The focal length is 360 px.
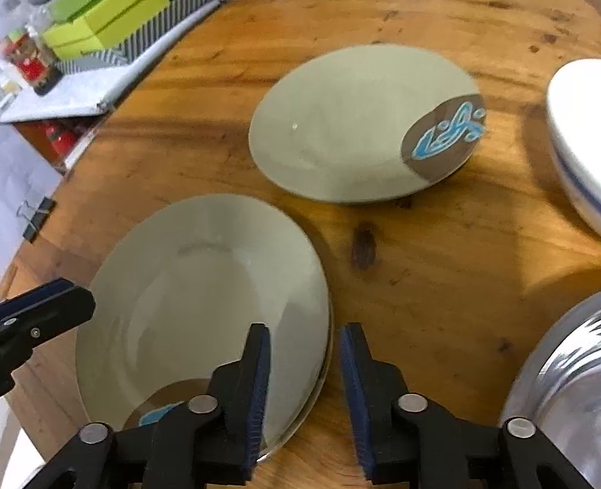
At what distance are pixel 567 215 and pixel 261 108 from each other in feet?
0.68

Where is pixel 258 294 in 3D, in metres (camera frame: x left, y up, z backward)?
(0.021, -0.025, -0.175)

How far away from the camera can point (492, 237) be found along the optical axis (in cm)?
16.5

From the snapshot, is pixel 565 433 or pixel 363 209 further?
pixel 363 209

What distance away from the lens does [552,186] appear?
6.57 inches

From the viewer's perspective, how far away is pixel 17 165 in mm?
840

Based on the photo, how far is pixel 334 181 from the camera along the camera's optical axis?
0.630ft

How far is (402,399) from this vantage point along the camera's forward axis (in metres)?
0.08

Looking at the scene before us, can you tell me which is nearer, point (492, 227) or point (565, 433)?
point (565, 433)

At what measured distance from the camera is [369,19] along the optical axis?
12.01 inches

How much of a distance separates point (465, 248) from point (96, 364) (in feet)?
0.67

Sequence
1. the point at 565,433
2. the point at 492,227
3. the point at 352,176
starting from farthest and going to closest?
the point at 352,176
the point at 492,227
the point at 565,433

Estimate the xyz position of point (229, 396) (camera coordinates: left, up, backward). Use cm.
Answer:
(1.8, -3.8, -8.4)

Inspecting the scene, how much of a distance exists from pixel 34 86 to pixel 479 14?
0.76 metres

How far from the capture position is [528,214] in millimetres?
164

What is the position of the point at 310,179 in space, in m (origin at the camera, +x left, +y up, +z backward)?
(-0.005, 0.035, -0.196)

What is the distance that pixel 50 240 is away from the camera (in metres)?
0.28

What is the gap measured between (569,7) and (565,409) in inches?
16.07

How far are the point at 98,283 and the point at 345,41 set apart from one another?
28.2 cm

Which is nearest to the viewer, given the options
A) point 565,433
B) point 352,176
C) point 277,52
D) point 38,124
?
point 565,433

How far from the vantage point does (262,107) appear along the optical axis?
23.9 centimetres

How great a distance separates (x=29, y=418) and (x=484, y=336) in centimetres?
30.0

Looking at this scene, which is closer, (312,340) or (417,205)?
(312,340)
